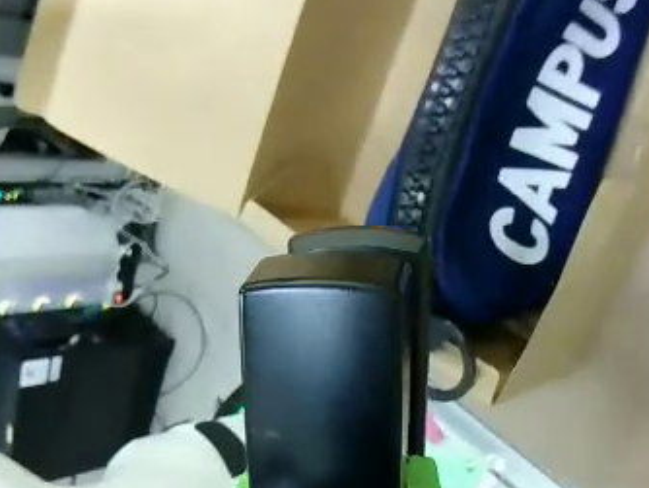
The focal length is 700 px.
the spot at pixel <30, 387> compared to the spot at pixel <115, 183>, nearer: The spot at pixel <30, 387>
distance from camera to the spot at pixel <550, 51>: 29 centimetres
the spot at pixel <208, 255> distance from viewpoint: 200 centimetres
